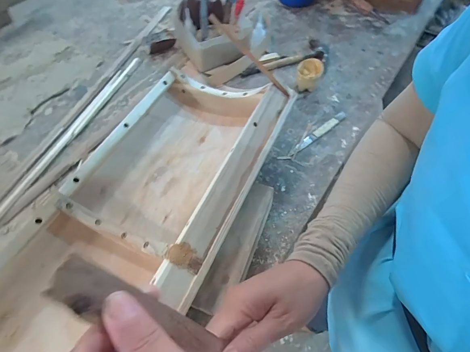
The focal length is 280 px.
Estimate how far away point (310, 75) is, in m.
0.619
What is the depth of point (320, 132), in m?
0.588
